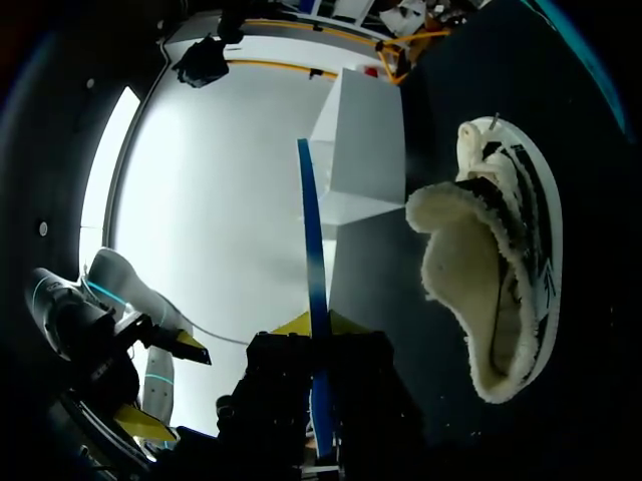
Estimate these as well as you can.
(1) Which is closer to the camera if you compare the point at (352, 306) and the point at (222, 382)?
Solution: the point at (352, 306)
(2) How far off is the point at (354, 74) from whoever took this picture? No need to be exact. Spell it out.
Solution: thirty-four centimetres
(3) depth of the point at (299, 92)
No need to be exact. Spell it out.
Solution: one hundred fifty-seven centimetres
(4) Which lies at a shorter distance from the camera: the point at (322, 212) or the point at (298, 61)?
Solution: the point at (322, 212)
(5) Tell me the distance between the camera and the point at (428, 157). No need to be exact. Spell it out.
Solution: twenty-nine centimetres
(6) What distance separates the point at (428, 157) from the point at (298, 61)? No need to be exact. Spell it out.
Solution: two hundred three centimetres
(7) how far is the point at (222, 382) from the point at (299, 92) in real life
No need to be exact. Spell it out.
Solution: two hundred sixty centimetres
